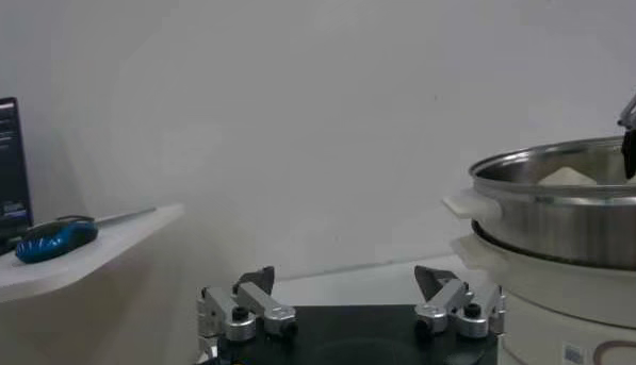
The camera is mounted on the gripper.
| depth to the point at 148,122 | 723 millimetres |
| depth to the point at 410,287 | 610 millimetres |
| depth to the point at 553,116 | 666 millimetres |
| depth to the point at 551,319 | 330 millimetres |
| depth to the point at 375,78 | 680 millimetres |
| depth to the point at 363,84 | 683 millimetres |
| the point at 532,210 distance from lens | 318 millimetres |
